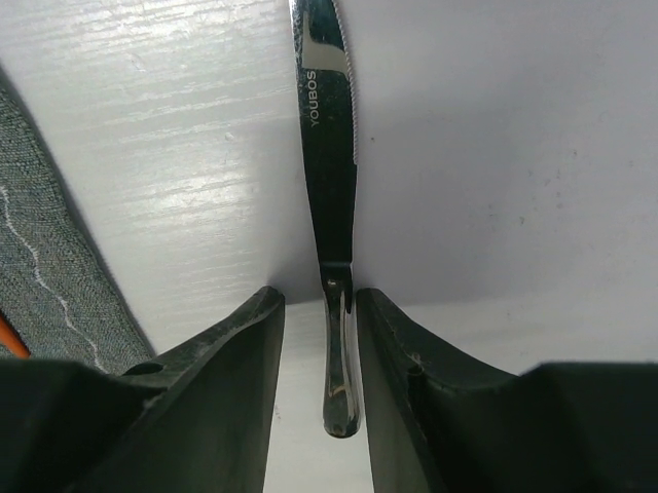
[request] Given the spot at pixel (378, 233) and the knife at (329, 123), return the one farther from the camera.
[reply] spot at pixel (378, 233)
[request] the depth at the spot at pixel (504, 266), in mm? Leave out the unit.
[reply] 142
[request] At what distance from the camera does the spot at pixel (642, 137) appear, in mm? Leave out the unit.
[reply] 118
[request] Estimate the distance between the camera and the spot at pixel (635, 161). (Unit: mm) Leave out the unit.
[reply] 122
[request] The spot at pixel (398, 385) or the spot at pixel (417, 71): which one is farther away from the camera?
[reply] spot at pixel (417, 71)
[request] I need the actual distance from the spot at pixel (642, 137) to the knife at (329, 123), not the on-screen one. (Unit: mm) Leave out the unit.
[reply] 92
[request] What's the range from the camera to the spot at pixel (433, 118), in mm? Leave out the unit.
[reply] 116
